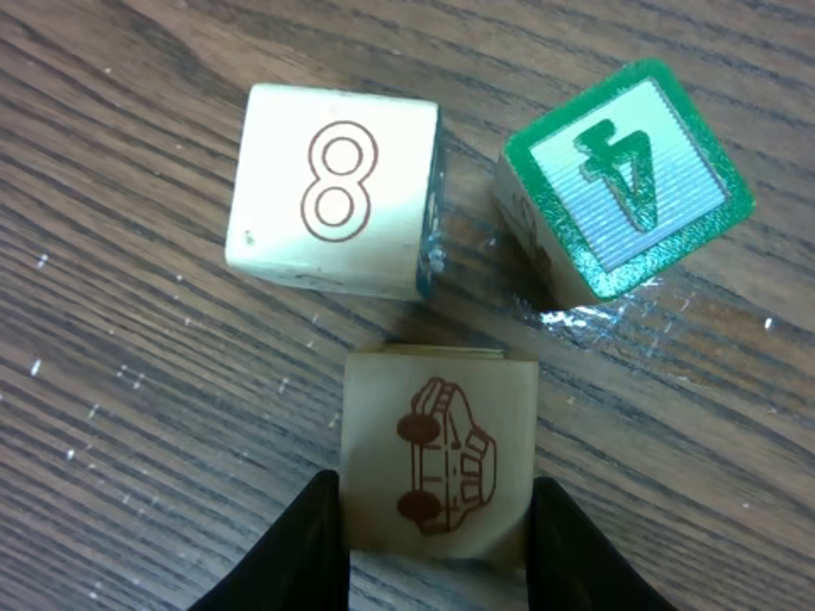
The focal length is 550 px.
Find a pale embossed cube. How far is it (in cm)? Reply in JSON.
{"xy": [333, 211], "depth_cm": 8.5}
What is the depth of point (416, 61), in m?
0.117
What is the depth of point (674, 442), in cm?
11.2
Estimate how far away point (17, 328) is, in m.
0.117
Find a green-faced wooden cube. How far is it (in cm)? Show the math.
Position in the image: (620, 189)
Opposite edges: (565, 106), (665, 265)
Size in the image = √((665 − 565)² + (265 − 106)²) = 188 px
Physical size ≈ 2.9 cm
Depth = focal length × physical size ÷ size in the image = 550 × 2.9 ÷ 188 = 8.5 cm
